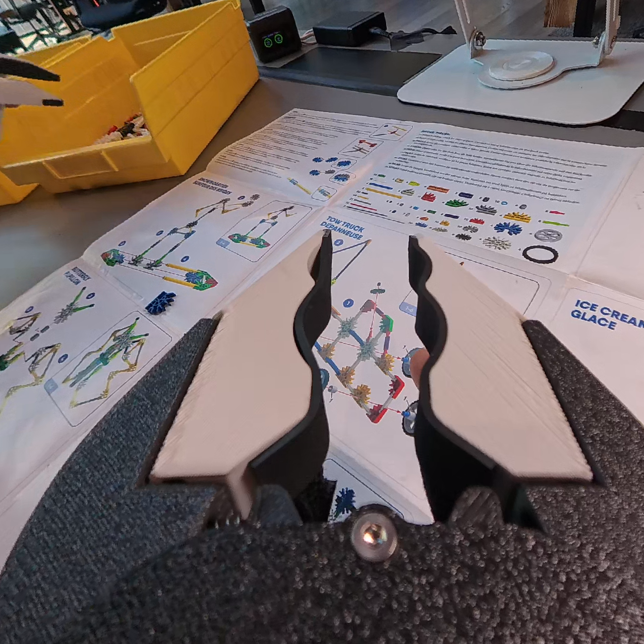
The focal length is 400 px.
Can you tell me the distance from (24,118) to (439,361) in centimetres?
58.8

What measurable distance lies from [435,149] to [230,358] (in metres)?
0.311

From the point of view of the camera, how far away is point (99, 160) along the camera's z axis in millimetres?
428

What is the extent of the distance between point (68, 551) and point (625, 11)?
3.026 metres

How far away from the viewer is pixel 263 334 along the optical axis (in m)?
0.094

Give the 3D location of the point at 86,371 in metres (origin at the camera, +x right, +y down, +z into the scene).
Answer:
(-0.149, 0.029, 0.288)

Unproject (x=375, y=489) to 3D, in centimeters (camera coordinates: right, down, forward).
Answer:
(2.5, 7.1, 17.9)

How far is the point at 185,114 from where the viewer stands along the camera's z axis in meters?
0.429

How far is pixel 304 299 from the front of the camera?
4.06 inches

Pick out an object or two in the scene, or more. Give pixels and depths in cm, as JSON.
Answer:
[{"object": "large unfolded instruction sheet", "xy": [619, 268], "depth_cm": 19.9}, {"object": "yellow bin", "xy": [186, 93], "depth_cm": 42.5}]

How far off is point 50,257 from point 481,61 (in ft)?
1.579

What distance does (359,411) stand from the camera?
20.4cm

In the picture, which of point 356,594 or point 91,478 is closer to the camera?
point 356,594

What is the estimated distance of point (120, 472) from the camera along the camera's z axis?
71mm

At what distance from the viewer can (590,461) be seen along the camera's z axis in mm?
62

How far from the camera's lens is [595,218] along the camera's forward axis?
22.4cm
